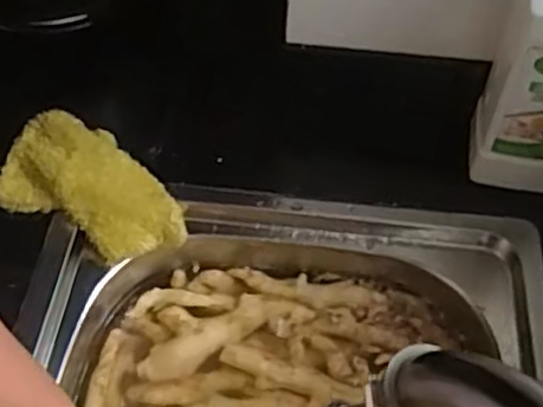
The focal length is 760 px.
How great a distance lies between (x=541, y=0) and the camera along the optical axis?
530 mm

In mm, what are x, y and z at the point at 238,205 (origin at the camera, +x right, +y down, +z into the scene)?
(-29, 1, 671)

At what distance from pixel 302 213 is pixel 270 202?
1.16 inches

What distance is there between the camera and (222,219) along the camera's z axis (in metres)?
0.675

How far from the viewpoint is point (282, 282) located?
2.299 ft

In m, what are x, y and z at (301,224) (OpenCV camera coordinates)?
(0.026, 0.017, 0.673)

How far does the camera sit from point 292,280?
70.0cm

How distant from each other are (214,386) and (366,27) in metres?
0.333

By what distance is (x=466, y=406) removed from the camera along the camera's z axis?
0.229 meters

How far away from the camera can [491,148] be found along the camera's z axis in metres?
0.650

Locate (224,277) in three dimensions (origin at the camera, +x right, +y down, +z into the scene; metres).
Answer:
(-0.043, 0.066, 0.699)

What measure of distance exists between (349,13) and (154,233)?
9.94 inches

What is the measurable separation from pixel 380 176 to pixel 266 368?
242mm

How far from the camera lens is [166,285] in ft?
2.285

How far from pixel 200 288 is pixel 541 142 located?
1.049 feet

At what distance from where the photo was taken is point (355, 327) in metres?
0.667

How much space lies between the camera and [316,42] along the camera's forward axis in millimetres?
675

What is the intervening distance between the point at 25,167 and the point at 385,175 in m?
0.350
